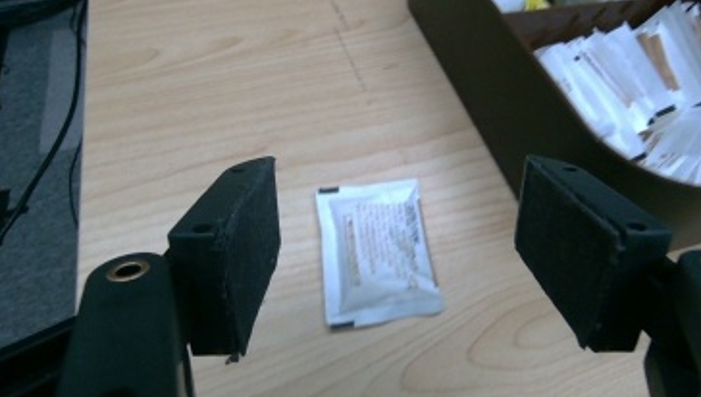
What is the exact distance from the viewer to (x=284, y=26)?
282 mm

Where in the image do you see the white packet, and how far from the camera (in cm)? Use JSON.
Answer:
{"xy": [378, 251], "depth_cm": 18.8}

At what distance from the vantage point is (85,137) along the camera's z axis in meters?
0.224

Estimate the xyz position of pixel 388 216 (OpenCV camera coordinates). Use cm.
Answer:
(1.8, 0.9, 19.6)

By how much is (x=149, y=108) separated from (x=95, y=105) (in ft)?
0.097

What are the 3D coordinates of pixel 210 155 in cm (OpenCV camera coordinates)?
(-7.2, -2.2, 21.9)

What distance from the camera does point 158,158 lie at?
0.712 ft

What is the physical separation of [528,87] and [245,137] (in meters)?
0.143

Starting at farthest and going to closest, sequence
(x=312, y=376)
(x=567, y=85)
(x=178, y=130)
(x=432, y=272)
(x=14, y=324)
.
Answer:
(x=14, y=324) > (x=178, y=130) > (x=567, y=85) > (x=432, y=272) > (x=312, y=376)

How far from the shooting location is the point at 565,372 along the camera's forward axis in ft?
0.539

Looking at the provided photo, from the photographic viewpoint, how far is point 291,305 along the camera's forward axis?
0.581 feet

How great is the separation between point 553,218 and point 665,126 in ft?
0.469

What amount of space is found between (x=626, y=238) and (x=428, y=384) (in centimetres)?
11.4

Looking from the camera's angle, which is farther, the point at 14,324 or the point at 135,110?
the point at 14,324

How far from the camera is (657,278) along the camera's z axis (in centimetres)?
7.2

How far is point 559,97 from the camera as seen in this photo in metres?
0.162

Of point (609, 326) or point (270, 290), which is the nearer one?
point (609, 326)

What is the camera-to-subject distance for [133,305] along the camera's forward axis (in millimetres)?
65
